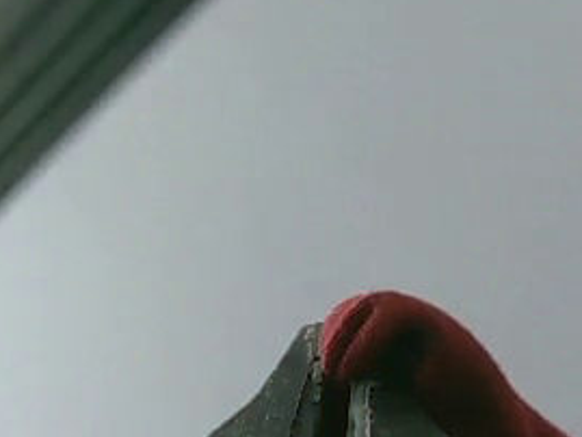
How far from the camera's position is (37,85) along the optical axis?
272.9 centimetres

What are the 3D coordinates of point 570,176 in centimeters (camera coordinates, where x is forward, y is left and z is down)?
(69.8, -23.5, -3.6)

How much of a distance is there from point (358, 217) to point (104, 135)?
30.6cm

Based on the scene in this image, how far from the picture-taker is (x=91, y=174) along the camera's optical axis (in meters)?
0.937

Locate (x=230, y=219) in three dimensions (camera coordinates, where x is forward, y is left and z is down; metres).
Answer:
(0.854, 0.058, 0.002)

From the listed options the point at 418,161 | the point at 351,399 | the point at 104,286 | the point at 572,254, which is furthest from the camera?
the point at 104,286

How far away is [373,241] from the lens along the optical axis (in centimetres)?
78.3

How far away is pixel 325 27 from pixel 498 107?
0.184 m

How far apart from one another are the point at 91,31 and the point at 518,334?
7.255 ft

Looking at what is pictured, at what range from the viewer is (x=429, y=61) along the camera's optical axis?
752 millimetres

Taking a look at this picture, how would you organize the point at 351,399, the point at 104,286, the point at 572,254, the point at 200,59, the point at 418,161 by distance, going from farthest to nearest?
1. the point at 104,286
2. the point at 200,59
3. the point at 418,161
4. the point at 572,254
5. the point at 351,399

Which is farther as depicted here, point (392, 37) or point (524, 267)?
point (392, 37)

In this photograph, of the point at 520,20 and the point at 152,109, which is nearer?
the point at 520,20

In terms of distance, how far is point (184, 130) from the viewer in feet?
2.883

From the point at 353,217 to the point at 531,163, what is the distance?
17.3 centimetres

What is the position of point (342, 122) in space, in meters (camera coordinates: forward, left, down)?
(0.793, -0.049, -0.089)

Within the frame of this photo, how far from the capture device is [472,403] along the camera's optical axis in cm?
11.7

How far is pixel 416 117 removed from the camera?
29.86 inches

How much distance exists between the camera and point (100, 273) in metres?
0.933

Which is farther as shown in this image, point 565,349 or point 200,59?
point 200,59

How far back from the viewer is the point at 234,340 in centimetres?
85.3

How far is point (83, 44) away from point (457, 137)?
84.60 inches

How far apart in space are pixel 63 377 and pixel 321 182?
0.382 meters
